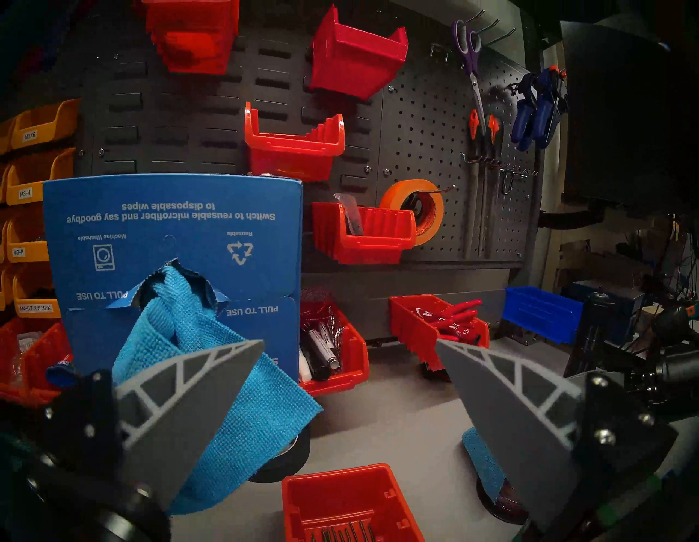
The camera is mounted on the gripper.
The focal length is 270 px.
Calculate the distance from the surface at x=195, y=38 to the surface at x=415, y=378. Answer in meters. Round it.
0.63

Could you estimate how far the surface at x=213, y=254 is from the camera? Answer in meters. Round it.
0.18

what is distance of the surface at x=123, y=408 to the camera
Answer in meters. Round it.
0.05

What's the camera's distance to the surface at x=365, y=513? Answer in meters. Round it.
0.24

